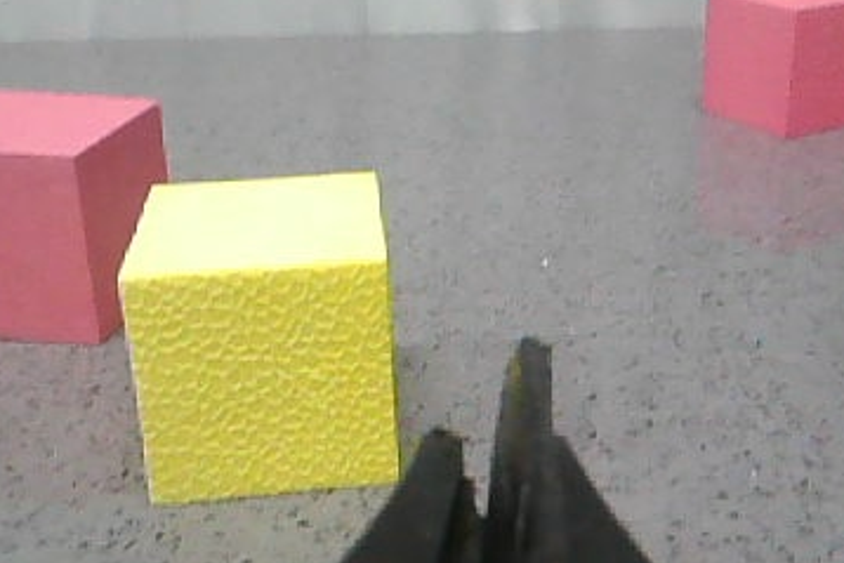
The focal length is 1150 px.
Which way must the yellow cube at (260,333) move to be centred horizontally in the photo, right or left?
right
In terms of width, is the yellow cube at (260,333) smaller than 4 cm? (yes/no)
no
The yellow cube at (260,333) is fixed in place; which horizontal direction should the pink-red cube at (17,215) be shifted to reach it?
right
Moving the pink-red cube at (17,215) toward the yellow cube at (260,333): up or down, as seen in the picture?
down
